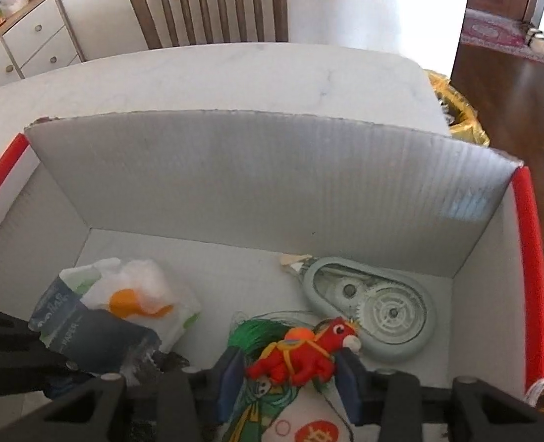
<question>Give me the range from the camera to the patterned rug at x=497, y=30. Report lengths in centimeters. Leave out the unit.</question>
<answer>193.6</answer>
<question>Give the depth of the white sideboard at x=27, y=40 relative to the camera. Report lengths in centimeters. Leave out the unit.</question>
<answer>84.8</answer>
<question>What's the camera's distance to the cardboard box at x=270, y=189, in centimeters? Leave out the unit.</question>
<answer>20.8</answer>
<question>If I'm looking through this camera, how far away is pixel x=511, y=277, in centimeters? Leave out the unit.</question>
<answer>12.7</answer>
